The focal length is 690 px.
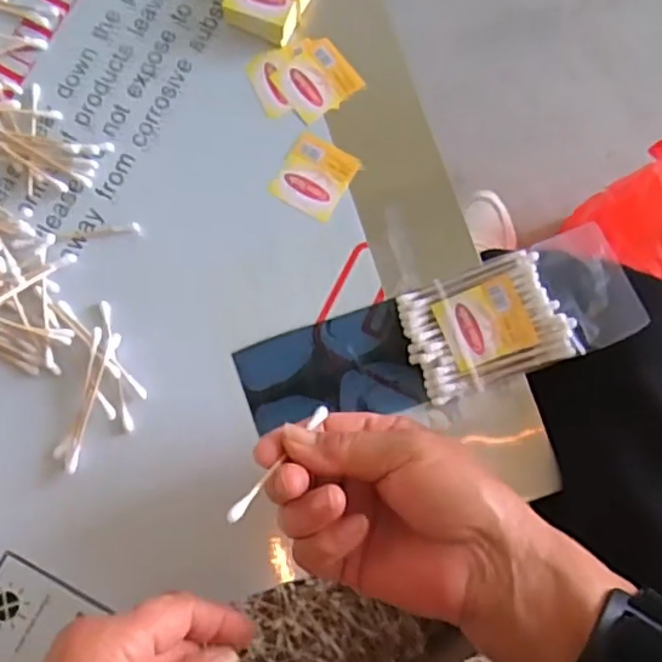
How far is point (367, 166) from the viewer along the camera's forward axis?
15.52 inches

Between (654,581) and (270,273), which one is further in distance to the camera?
(270,273)

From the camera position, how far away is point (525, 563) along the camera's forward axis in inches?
10.57

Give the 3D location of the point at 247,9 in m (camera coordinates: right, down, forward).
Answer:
(-0.048, -0.187, 0.397)

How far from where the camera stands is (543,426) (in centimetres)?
36.2

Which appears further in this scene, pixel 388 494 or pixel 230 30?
pixel 230 30

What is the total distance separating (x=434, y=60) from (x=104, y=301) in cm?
78.8

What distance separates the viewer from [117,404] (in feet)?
1.202

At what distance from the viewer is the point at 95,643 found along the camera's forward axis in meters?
0.255

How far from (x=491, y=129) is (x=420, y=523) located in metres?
0.738

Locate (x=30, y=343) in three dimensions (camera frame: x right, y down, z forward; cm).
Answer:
(-16.2, 0.7, 37.0)

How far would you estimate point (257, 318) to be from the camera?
1.244ft

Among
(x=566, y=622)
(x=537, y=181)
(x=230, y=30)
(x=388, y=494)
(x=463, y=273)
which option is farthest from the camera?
(x=537, y=181)

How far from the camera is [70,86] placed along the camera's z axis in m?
0.408

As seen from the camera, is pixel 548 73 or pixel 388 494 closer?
pixel 388 494

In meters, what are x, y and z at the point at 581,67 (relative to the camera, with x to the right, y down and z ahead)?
(0.328, -0.346, 0.898)

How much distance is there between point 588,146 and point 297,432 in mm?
702

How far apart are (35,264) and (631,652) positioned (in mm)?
336

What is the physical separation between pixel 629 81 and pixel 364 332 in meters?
0.729

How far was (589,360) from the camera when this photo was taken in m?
0.351

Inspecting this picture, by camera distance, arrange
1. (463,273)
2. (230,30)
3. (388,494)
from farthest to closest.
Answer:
(230,30) → (463,273) → (388,494)

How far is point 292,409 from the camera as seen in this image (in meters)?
0.369

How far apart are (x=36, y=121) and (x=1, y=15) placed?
0.074 meters
